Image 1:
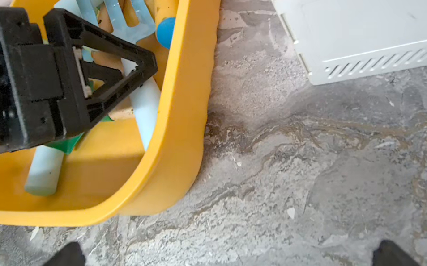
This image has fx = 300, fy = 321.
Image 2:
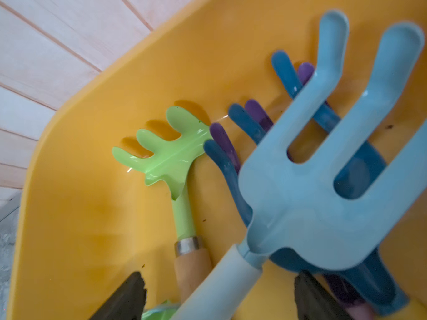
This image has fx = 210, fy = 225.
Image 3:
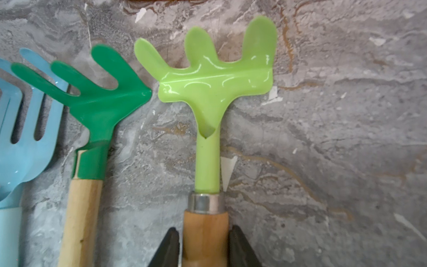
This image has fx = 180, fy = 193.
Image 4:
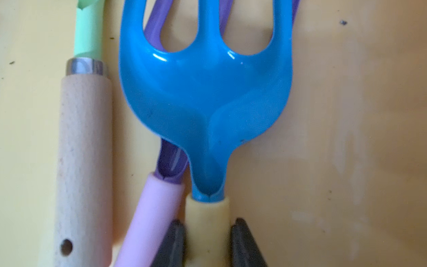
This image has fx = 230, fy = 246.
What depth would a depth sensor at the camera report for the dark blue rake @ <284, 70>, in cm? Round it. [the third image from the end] 12
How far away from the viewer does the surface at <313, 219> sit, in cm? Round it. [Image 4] 11
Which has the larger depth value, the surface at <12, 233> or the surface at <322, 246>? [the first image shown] surface at <12, 233>
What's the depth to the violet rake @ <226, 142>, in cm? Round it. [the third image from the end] 13
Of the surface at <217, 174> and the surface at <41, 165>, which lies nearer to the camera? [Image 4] surface at <217, 174>
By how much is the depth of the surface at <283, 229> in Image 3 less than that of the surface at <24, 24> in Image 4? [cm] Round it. 3
